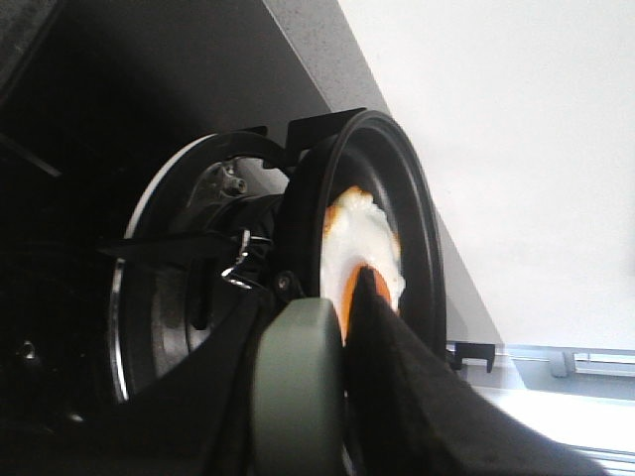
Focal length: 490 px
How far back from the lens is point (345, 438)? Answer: ~10.2 cm.
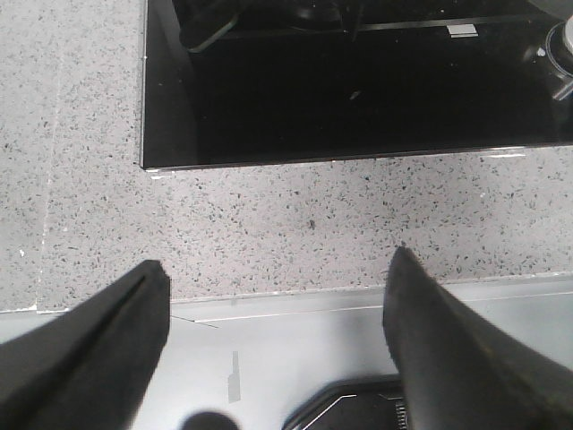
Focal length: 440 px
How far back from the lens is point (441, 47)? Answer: ~32.1 cm.
